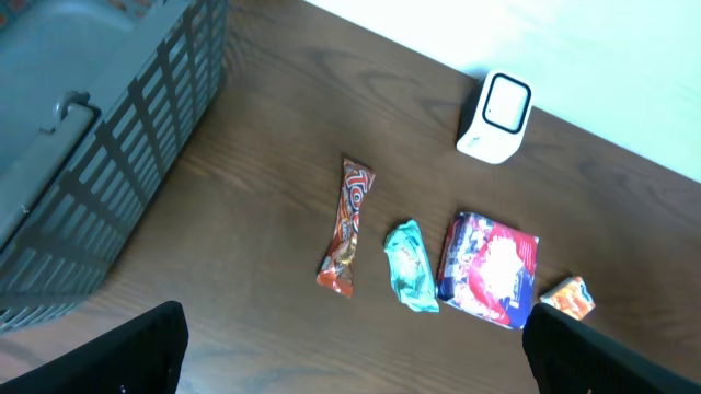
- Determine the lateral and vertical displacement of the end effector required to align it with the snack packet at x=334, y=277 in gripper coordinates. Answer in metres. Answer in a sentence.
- The sideways and vertical offset from the gripper's axis to the snack packet at x=334, y=277 is 0.022 metres left and 0.212 metres down.
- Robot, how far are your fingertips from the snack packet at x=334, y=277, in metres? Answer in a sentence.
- The snack packet at x=334, y=277 lies roughly 0.355 metres from the fingertips.
